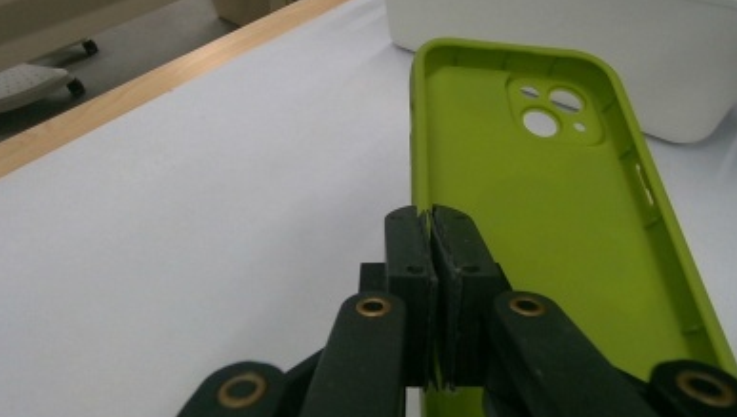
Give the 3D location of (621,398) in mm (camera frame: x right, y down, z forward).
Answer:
(31, 23, 48)

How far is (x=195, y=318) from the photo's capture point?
0.219 meters

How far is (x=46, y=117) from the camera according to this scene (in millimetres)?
1568

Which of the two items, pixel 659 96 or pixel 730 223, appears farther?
pixel 659 96

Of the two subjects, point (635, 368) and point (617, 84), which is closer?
point (635, 368)

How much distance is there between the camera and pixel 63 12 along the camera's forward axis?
116.5 cm

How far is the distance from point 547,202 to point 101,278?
24.7cm

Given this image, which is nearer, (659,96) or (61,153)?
(659,96)

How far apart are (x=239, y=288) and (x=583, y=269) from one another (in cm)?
18.1

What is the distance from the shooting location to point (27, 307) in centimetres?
23.6

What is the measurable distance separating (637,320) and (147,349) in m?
0.215

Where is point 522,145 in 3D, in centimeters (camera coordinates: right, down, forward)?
(4.9, -2.0, 13.1)

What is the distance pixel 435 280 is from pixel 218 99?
1.098 ft

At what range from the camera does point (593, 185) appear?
0.394 ft

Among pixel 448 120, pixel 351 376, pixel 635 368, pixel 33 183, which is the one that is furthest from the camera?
pixel 33 183

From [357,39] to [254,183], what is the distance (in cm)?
20.4

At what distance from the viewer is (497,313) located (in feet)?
0.218

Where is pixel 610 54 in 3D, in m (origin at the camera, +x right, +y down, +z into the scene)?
(0.150, -0.096, 0.251)

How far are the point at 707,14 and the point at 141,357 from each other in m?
0.336

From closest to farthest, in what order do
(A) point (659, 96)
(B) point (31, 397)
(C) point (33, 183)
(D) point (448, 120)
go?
(D) point (448, 120), (B) point (31, 397), (A) point (659, 96), (C) point (33, 183)

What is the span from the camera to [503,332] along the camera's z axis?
6.4 cm

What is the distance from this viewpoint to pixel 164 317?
0.728ft

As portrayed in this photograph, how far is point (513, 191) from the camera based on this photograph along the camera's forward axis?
0.383ft
